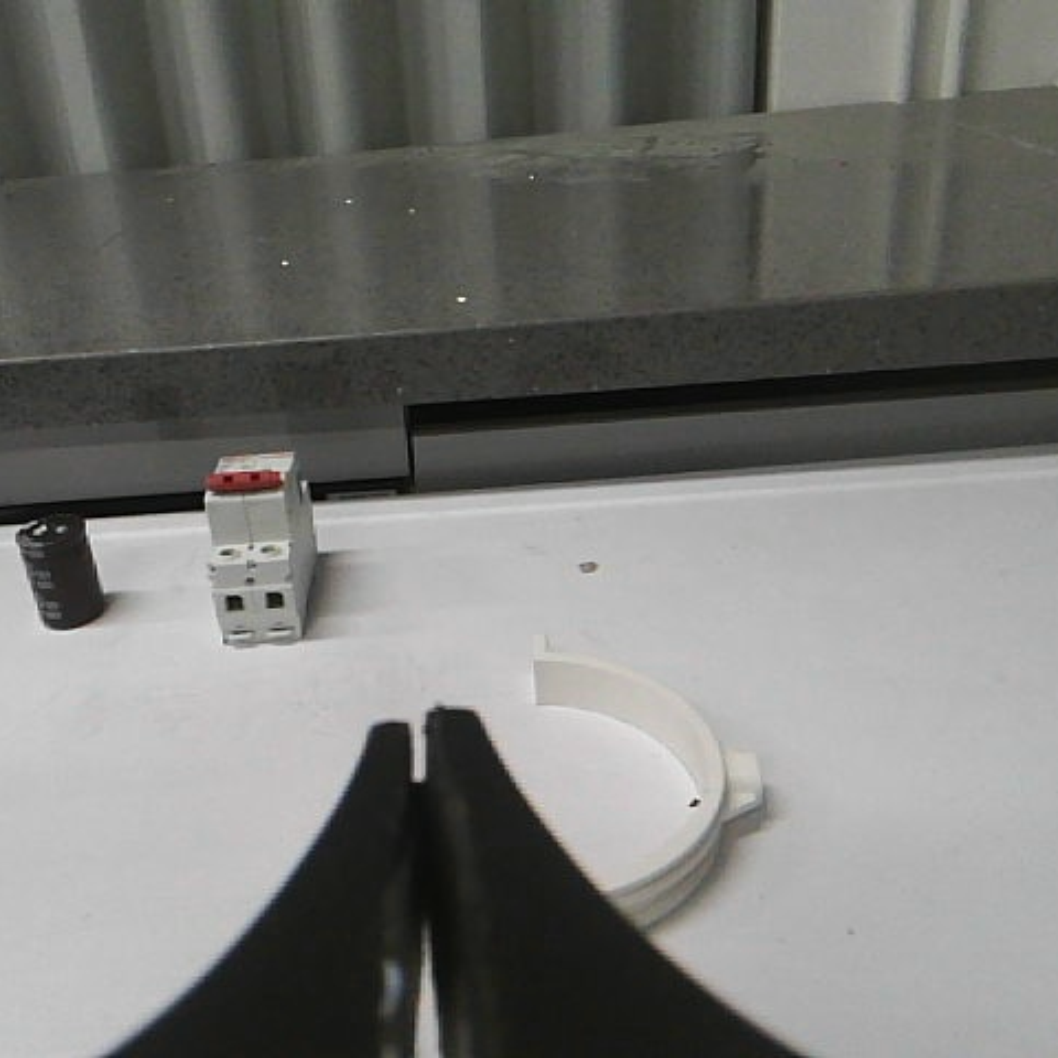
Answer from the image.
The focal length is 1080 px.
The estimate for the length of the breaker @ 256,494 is 85 millimeters.
